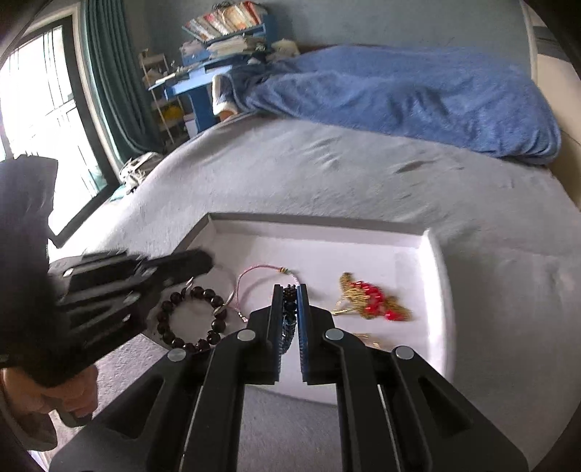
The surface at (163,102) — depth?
153.3 cm
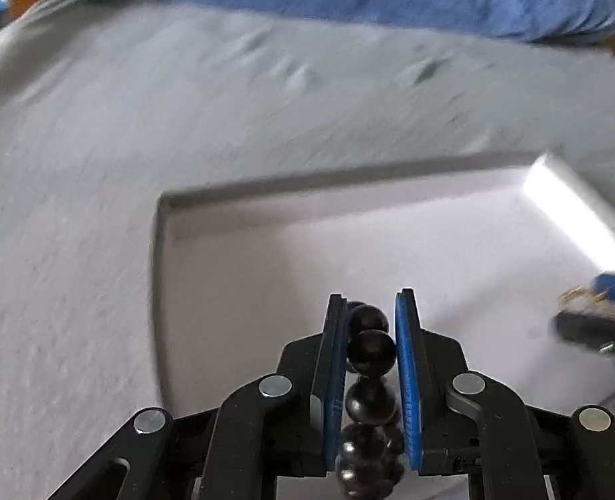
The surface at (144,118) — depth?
35.1 cm
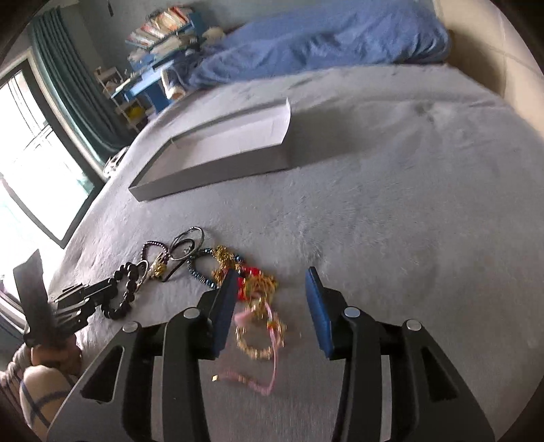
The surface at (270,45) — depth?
67.4 cm
